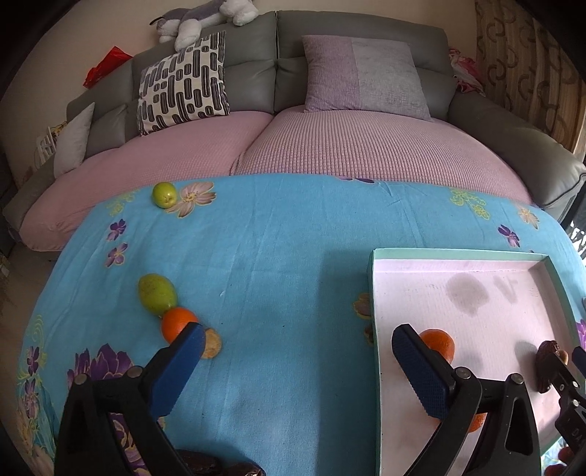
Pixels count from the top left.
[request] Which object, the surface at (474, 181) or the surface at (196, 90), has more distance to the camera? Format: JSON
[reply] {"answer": "surface at (196, 90)"}
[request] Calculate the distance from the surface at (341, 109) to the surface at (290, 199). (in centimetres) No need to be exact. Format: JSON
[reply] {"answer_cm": 48}
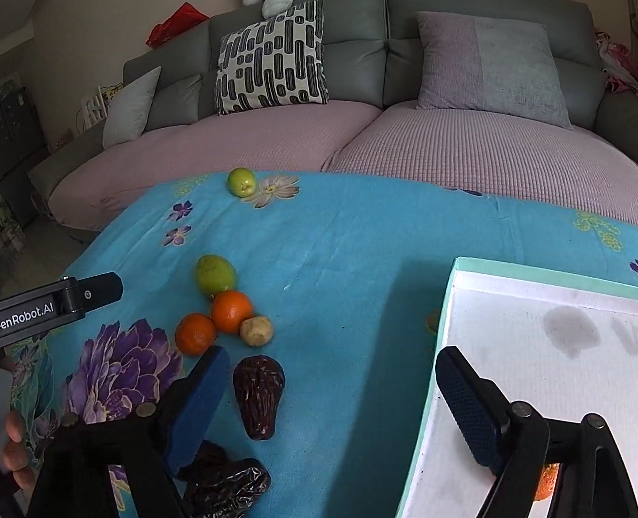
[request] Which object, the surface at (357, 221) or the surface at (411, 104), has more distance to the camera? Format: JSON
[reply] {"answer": "surface at (411, 104)"}
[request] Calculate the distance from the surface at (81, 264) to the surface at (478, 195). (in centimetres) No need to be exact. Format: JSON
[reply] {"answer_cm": 56}
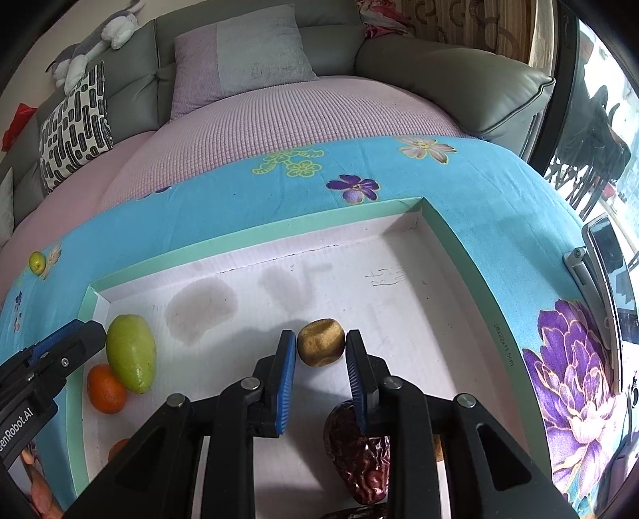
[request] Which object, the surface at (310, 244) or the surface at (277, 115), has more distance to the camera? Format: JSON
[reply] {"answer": "surface at (277, 115)"}
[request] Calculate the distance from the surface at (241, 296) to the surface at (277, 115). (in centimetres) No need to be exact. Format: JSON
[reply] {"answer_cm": 33}
